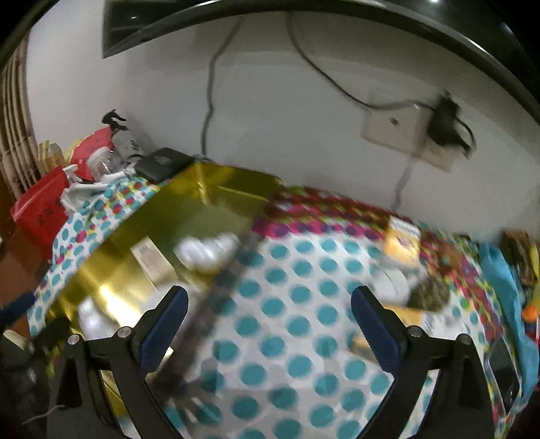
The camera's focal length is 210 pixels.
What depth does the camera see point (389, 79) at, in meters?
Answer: 0.204 meters
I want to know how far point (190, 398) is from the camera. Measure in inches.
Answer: 5.2 inches
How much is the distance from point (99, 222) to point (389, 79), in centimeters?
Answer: 52.9 centimeters
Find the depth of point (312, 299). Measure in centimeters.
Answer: 21.7 centimeters
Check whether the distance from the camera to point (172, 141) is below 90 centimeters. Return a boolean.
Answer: true
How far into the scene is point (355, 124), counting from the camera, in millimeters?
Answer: 275 millimeters
